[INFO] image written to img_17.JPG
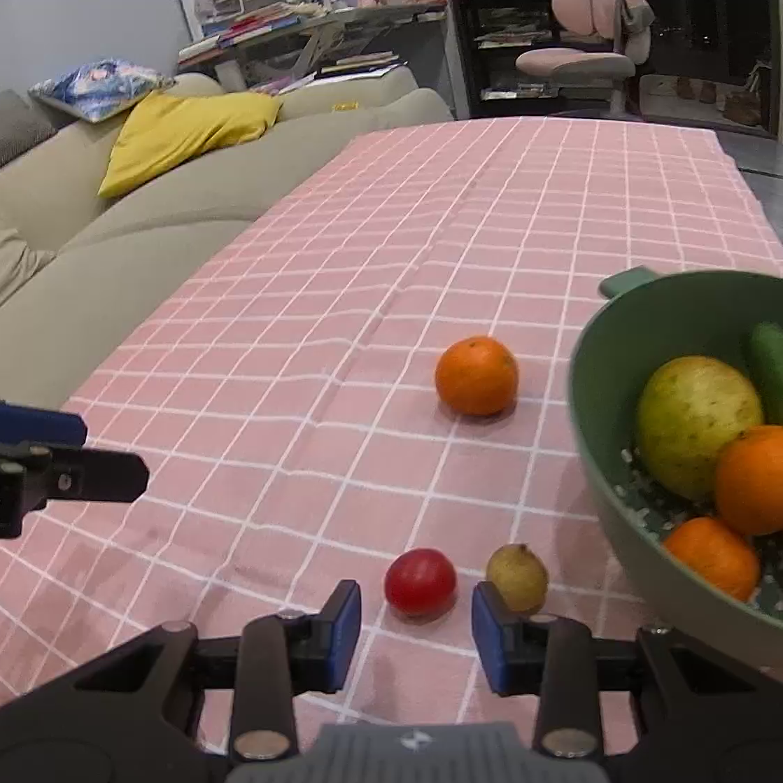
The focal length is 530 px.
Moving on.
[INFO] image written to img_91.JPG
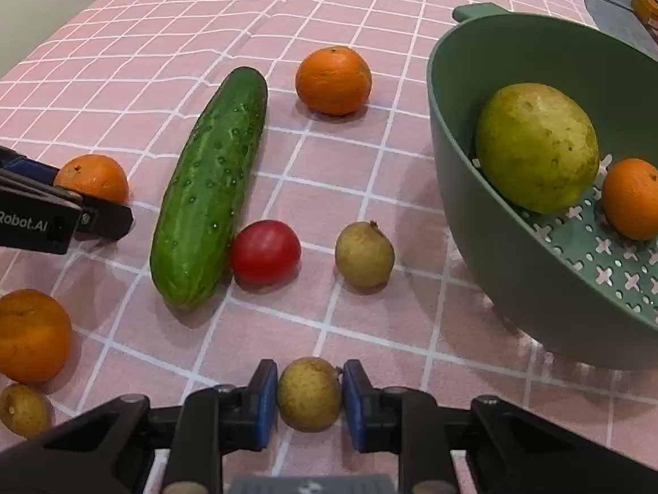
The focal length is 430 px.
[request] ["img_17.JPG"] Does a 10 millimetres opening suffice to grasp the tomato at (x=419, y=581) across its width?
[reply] Nope.
